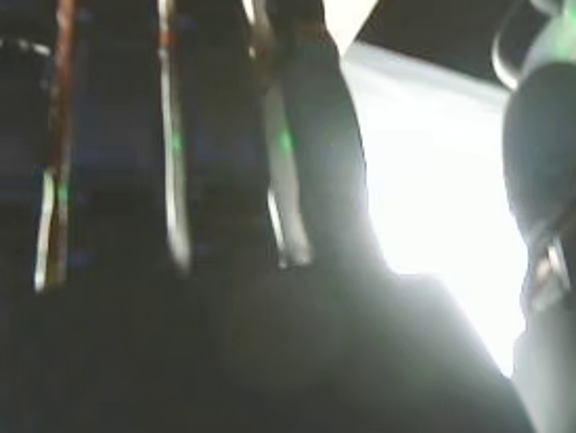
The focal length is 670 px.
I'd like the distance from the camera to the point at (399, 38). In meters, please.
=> 0.762 meters.
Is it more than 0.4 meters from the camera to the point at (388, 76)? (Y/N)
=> Y.
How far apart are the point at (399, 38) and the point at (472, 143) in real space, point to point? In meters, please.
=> 0.184 meters.
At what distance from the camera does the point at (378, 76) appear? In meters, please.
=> 0.659 meters.
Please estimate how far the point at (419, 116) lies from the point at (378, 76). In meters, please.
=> 0.058 meters.
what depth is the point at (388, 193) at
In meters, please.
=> 0.605 meters.
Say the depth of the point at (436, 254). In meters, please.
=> 0.589 meters.
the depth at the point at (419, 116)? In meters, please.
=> 0.650 meters.
